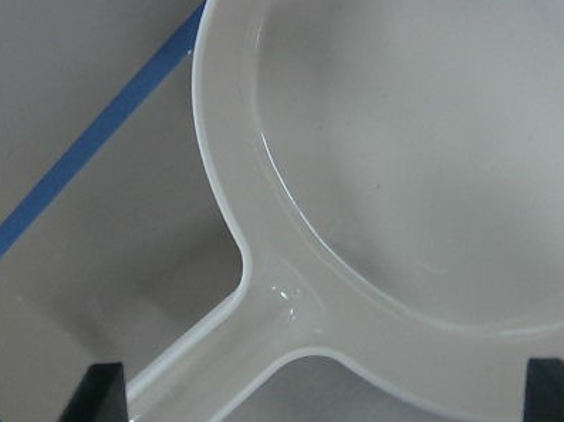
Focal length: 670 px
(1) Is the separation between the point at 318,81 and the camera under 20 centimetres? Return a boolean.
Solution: false
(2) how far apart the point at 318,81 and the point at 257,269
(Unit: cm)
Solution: 8 centimetres
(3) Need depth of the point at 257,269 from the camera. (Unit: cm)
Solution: 26 centimetres
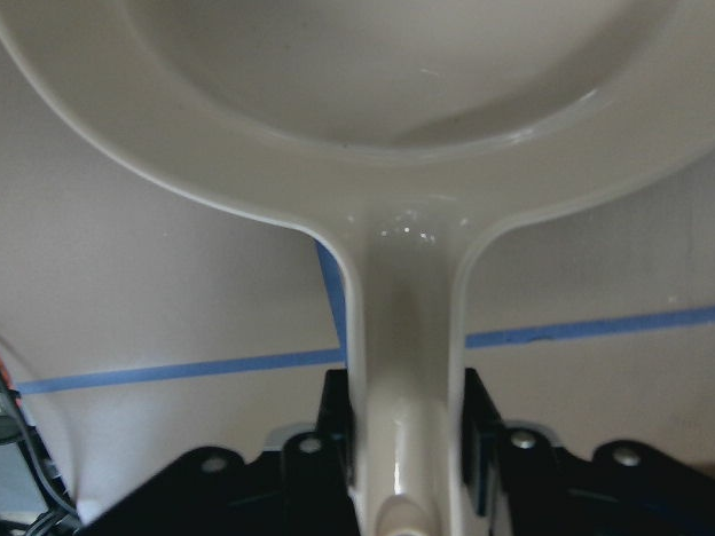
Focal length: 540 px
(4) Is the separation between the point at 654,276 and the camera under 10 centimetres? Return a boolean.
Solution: false
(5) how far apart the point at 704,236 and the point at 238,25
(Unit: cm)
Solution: 24 centimetres
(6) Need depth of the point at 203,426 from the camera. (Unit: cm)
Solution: 37 centimetres
